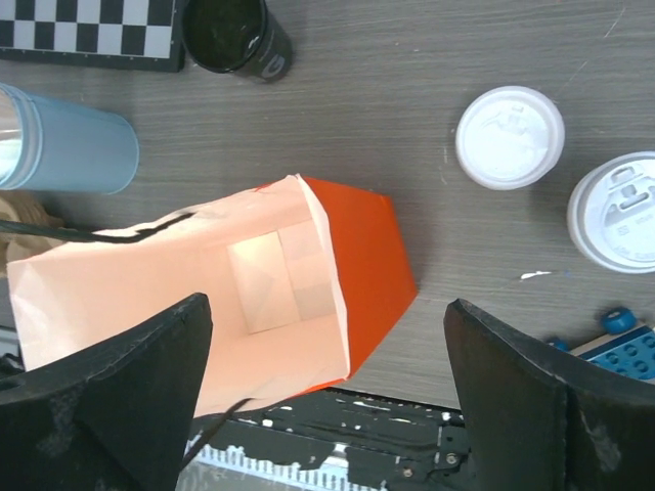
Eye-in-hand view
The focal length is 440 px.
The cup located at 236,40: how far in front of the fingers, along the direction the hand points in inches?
about 15.0 inches
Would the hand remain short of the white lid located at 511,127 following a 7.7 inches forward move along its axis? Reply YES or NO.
YES
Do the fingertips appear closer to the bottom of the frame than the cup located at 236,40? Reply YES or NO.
YES
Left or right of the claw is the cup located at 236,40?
left
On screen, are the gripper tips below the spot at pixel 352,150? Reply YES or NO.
YES
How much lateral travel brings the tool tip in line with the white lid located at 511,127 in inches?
6.4 inches to the right
